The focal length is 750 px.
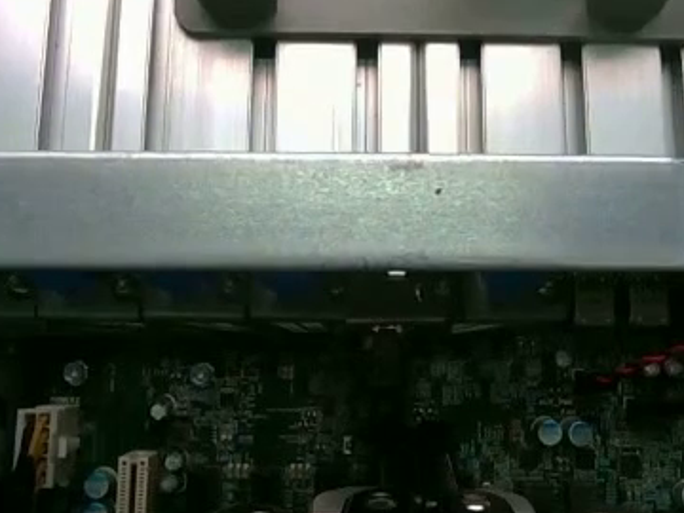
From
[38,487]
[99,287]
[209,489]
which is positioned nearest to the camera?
[99,287]

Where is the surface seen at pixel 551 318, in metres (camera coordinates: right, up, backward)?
(0.041, -0.012, -0.146)

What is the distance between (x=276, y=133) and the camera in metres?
0.282

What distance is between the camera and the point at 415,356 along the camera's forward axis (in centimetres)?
25.1

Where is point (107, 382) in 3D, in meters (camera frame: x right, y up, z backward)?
(-0.077, -0.041, -0.251)

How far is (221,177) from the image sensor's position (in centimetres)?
10.6

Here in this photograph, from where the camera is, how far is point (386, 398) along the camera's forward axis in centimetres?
25.0

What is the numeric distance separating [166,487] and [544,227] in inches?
6.90

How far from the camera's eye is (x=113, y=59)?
28.7cm

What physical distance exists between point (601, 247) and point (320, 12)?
0.677ft

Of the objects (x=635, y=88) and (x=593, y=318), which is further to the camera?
(x=635, y=88)

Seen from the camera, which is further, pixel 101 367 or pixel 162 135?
pixel 162 135

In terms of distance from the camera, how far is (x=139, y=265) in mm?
105

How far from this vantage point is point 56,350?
25.2cm

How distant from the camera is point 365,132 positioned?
28.4 cm

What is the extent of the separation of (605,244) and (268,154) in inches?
1.94

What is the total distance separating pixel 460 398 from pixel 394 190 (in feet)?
0.516

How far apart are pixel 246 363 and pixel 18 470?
0.074m

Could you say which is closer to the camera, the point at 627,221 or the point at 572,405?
the point at 627,221

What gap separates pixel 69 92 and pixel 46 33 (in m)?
0.026

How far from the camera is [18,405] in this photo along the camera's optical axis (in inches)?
9.73

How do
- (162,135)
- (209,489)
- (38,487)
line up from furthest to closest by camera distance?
(162,135), (209,489), (38,487)

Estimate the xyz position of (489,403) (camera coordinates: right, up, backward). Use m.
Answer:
(0.049, -0.049, -0.249)
